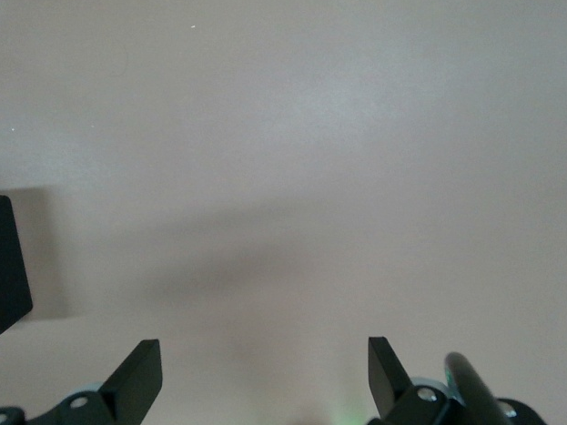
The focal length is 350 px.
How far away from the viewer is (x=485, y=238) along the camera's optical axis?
2.041ft

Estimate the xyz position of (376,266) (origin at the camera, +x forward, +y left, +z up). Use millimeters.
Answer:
(635, -168, -97)

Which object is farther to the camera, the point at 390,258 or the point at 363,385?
the point at 363,385

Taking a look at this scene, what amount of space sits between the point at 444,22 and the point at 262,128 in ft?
1.12

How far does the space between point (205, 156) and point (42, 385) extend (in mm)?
557

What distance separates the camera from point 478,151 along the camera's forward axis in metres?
0.60

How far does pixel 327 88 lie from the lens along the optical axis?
585 millimetres

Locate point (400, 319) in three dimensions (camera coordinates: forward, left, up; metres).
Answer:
(0.651, -0.219, -0.201)

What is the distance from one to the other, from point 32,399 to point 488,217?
936 millimetres

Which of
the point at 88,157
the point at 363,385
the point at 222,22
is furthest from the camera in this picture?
the point at 363,385

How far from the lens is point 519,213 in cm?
61.3

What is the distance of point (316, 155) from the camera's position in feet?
1.98

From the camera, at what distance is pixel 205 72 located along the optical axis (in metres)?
0.58

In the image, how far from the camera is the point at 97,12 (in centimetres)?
57.3

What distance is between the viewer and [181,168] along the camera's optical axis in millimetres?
612

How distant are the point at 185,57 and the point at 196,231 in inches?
11.56

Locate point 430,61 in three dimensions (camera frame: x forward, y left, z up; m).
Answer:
(0.575, -0.243, 0.249)

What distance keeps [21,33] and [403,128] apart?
0.65m

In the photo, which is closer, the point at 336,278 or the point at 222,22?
the point at 222,22

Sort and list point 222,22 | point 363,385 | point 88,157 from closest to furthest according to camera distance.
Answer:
point 222,22 < point 88,157 < point 363,385

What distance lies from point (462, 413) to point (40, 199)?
719 millimetres

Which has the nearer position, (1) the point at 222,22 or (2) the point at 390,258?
(1) the point at 222,22

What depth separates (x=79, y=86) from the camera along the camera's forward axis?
59.3cm
